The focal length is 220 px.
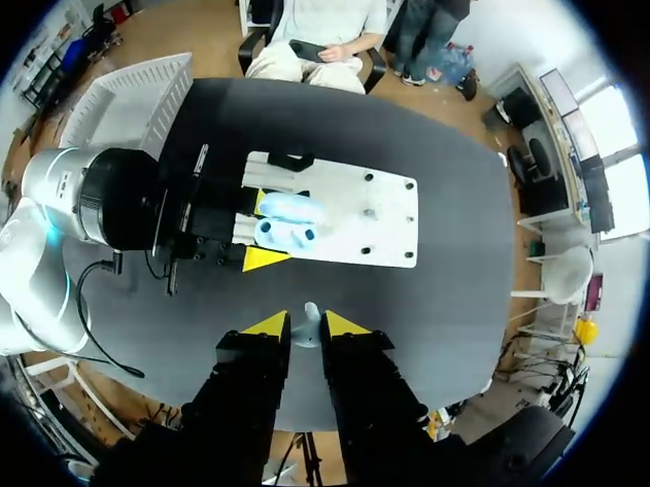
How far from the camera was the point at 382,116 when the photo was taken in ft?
1.236

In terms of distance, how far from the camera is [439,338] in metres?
0.361

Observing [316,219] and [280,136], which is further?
[280,136]

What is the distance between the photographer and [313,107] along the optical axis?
13.78 inches

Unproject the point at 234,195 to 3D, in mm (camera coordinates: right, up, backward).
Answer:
(-73, 39, -163)

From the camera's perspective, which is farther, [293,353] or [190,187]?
[293,353]

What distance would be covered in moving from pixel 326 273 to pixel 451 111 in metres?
1.923

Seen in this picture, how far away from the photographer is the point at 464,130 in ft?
4.551

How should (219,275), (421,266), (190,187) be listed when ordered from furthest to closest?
(421,266)
(219,275)
(190,187)

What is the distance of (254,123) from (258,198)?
9.75 inches

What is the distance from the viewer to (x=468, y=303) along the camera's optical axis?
0.381 m

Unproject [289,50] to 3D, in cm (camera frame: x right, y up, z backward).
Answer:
(-10.2, 61.3, -48.5)

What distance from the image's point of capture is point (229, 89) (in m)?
0.322

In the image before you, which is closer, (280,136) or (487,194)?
(280,136)

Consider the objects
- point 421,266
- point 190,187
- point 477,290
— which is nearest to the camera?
point 190,187

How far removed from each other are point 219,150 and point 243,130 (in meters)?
0.055

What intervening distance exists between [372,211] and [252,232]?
17.8cm

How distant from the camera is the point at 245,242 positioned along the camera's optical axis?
0.301 meters

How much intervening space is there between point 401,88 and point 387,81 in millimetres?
117

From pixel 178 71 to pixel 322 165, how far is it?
1.073ft

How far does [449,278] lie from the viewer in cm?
37.3

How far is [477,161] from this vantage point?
42.6 centimetres

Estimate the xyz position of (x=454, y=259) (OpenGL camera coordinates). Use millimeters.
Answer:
(259, -35, -379)
